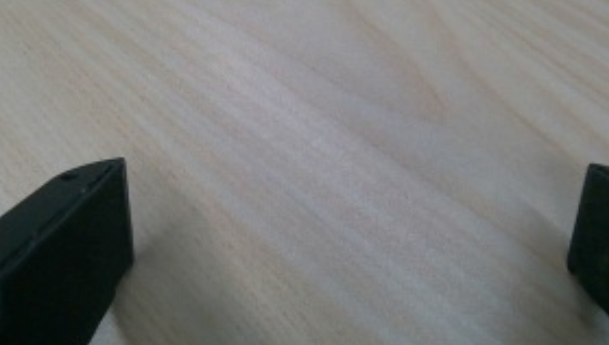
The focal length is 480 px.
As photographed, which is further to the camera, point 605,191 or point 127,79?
point 127,79

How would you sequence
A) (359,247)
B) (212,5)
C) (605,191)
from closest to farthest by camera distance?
(605,191) → (359,247) → (212,5)

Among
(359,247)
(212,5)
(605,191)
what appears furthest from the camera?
(212,5)

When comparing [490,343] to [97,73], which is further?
[97,73]

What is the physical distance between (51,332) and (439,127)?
88mm

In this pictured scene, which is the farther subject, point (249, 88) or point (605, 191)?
point (249, 88)

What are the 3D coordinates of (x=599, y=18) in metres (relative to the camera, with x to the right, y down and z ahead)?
(0.080, -0.042, 0.127)

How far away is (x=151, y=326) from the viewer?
0.095 metres

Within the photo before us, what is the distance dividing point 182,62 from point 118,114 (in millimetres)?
21

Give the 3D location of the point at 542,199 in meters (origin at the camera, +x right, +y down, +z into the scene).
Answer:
(0.053, 0.006, 0.106)

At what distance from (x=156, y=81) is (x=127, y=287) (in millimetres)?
50

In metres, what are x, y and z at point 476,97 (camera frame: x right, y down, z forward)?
(0.043, -0.019, 0.117)

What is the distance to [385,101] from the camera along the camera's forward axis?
0.381 ft

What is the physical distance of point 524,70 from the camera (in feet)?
0.393

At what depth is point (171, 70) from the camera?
0.391 feet

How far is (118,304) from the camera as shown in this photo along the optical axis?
97 millimetres

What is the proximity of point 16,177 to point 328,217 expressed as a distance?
0.072m

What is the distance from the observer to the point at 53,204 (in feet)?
0.218

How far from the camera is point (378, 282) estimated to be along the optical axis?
0.099 meters

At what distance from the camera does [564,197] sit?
0.106 meters

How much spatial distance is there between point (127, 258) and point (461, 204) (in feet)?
0.236

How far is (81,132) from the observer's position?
0.112 meters
